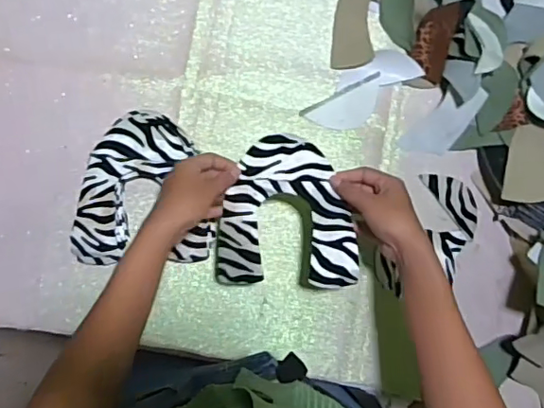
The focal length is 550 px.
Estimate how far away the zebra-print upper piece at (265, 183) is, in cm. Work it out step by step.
Opposite edges: (310, 142), (310, 287)
True size ~ 16.0 cm
Size in the image = 287 - 142 = 145 px
Depth = focal length * true size / size in the image = 550 * 16.0 / 145 = 60.7 cm
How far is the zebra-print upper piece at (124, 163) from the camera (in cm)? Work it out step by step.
Opposite edges: (119, 118), (118, 261)
True size ~ 16.9 cm
Size in the image = sqrt((119 - 118)**2 + (261 - 118)**2) = 143 px
Depth = focal length * true size / size in the image = 550 * 16.9 / 143 = 65.0 cm
